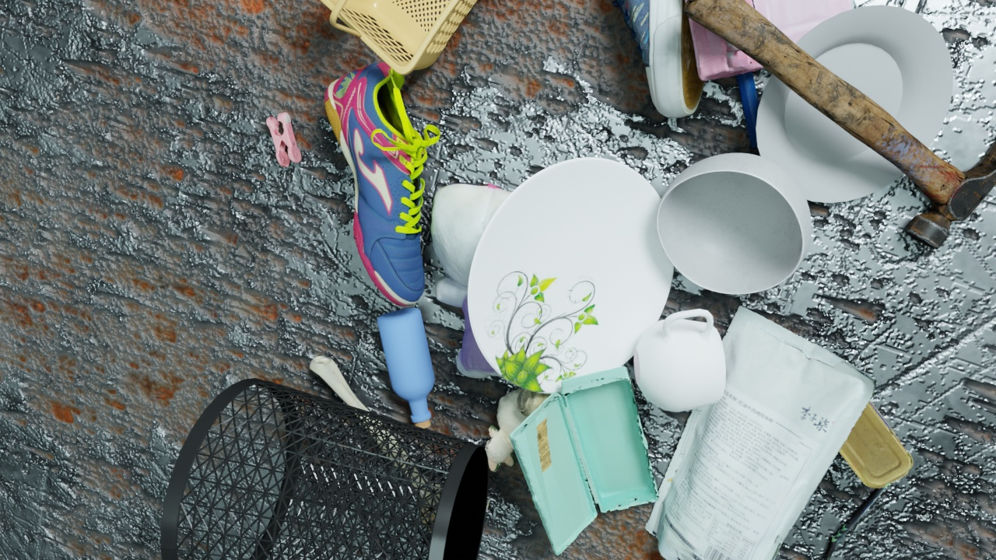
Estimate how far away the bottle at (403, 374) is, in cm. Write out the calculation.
Edge pixels: (397, 310), (423, 427)
Real size across the view ~ 13.1 cm
Apparent size = sqrt((423 - 397)**2 + (427 - 310)**2) = 120 px
Focal length ~ 710 px
Distance = focal length * real size / apparent size = 710 * 13.1 / 120 = 77.5 cm
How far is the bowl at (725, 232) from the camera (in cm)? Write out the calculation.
Edge pixels: (656, 223), (812, 223)
Real size across the view ~ 14.3 cm
Apparent size = 812 - 656 = 156 px
Distance = focal length * real size / apparent size = 710 * 14.3 / 156 = 65.1 cm
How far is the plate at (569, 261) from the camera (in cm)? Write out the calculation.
Edge pixels: (554, 164), (553, 391)
Real size across the view ~ 21.7 cm
Apparent size = sqrt((554 - 553)**2 + (391 - 164)**2) = 227 px
Distance = focal length * real size / apparent size = 710 * 21.7 / 227 = 67.9 cm
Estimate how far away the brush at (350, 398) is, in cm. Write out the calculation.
Edge pixels: (315, 357), (450, 518)
Real size across the view ~ 23.6 cm
Apparent size = sqrt((450 - 315)**2 + (518 - 357)**2) = 210 px
Distance = focal length * real size / apparent size = 710 * 23.6 / 210 = 79.8 cm
